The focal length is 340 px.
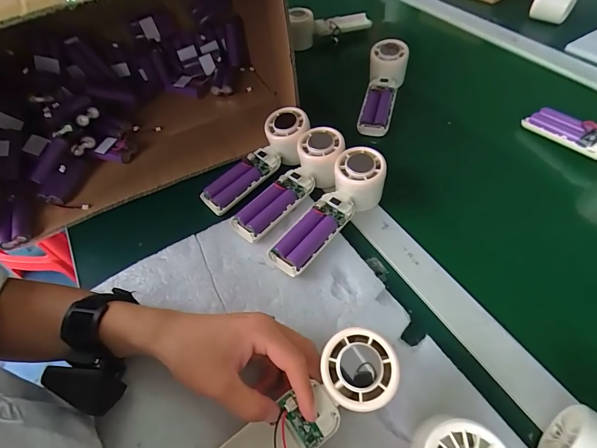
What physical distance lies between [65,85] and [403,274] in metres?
0.533

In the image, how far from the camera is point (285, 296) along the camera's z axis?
0.344 m

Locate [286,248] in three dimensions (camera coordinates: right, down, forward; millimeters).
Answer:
(-12, 25, 350)

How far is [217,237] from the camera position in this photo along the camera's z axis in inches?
15.23

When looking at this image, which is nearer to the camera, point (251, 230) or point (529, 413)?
point (529, 413)

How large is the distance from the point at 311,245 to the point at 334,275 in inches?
1.54

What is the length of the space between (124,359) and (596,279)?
0.576 metres

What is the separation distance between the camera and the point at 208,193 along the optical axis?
0.416 metres

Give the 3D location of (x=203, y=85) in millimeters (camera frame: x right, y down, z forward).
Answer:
(-152, -221, 547)

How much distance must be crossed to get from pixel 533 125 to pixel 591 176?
94 millimetres

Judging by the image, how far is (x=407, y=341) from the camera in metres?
0.309

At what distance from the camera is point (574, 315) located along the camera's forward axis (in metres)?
0.475

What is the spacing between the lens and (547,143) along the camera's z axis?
1.492 feet

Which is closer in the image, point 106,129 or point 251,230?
point 251,230

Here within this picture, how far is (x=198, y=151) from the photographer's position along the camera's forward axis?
0.491 meters

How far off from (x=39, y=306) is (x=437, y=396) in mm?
353

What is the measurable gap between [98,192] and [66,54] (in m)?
0.225

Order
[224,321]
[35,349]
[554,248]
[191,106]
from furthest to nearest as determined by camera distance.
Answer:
[191,106], [554,248], [35,349], [224,321]

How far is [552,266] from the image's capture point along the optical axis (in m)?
0.472

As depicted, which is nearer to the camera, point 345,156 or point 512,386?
point 512,386

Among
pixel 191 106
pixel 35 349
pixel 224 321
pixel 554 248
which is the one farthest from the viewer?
pixel 191 106

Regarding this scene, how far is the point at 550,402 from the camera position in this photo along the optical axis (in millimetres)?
275

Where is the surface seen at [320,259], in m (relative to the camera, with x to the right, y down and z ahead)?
(0.023, 0.037, 0.361)
